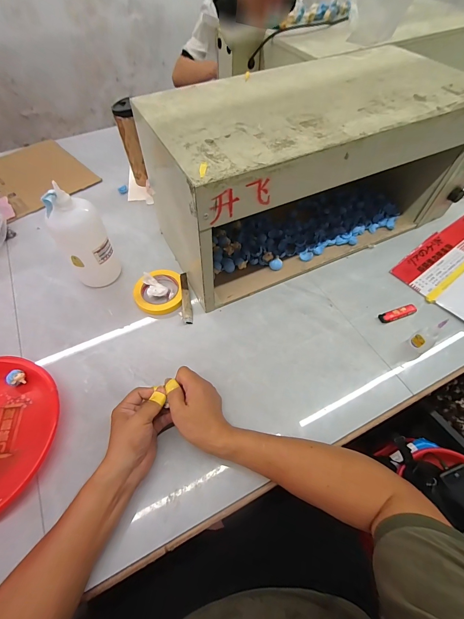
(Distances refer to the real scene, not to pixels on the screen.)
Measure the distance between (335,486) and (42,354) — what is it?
0.53 metres

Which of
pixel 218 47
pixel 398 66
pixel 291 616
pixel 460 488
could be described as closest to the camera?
pixel 291 616

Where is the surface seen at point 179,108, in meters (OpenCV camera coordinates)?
(-0.087, -0.326, 0.478)

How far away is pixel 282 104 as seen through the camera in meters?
0.49

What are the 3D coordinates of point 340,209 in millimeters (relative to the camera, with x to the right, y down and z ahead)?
(269, -247, 739)

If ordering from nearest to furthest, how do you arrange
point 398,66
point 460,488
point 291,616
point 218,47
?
point 291,616 → point 398,66 → point 460,488 → point 218,47

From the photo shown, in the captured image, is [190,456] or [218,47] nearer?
[190,456]

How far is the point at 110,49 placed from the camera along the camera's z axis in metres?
1.62

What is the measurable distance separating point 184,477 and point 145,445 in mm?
91

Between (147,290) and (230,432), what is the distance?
329 millimetres

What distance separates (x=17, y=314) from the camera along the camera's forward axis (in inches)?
22.55

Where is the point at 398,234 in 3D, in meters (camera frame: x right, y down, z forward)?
(0.395, -0.175, 0.707)

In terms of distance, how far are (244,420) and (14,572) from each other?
329mm

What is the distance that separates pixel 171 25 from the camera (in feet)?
5.53

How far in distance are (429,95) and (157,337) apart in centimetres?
62.5

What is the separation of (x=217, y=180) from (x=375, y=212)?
522 mm

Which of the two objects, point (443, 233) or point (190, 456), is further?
point (443, 233)

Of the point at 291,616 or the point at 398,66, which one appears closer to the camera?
the point at 291,616

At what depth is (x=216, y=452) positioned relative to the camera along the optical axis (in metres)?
0.39

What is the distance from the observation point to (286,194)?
445 mm

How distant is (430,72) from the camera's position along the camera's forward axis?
1.838ft

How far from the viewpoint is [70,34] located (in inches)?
60.11

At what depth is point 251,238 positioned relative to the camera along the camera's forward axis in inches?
26.77
